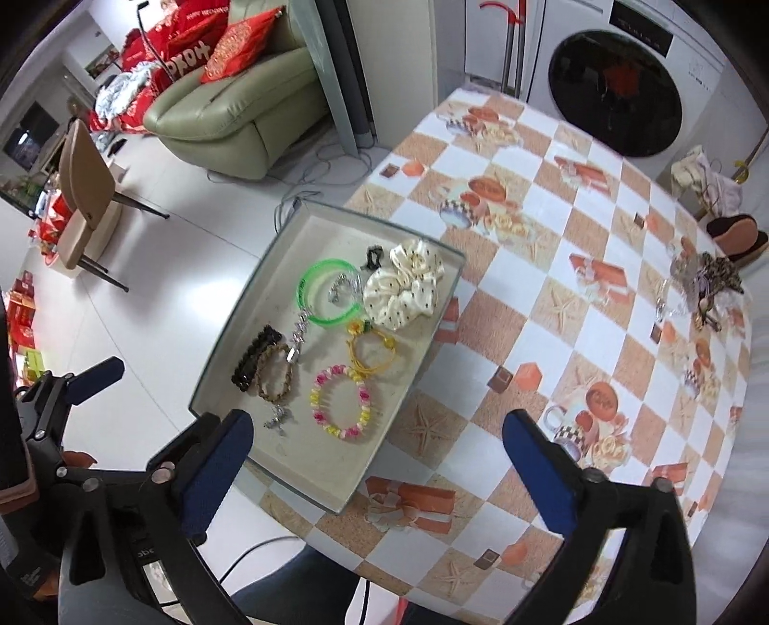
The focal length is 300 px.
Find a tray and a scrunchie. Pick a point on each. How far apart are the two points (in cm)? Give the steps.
Tray: pixel (321, 467), depth ≈ 28.2 cm
Scrunchie: pixel (402, 292), depth ≈ 30.2 cm
Difference in the image plane ≈ 20.1 cm
Depth difference = 30.2 - 28.2 = 2.0 cm
Total distance = √(difference in the image plane² + depth difference²) = √(20.1² + 2.0²) = 20.2 cm
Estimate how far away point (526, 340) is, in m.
0.29
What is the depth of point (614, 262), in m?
0.29
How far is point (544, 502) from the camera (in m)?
0.07
